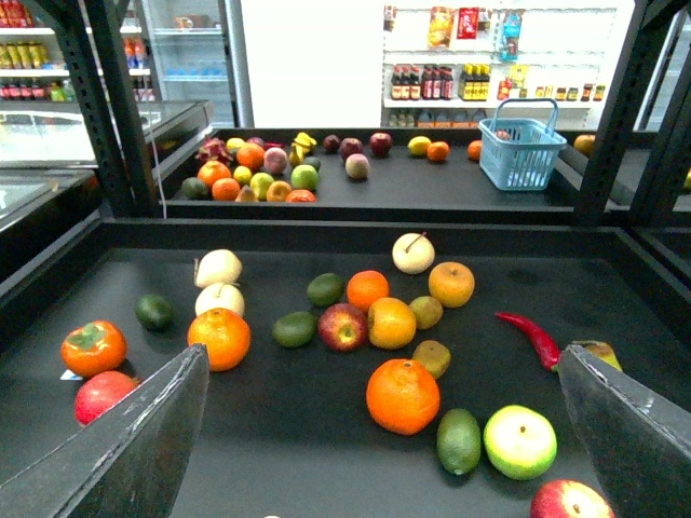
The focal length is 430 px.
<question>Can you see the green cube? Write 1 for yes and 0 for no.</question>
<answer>0</answer>
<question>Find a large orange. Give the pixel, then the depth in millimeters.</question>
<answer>402,395, 545 mm</answer>
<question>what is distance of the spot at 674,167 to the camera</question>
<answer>915 mm</answer>
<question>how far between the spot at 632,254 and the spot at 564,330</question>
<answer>269 mm</answer>
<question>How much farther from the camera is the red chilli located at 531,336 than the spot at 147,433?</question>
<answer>643 mm</answer>
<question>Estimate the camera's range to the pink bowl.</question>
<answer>Pink bowl not visible</answer>
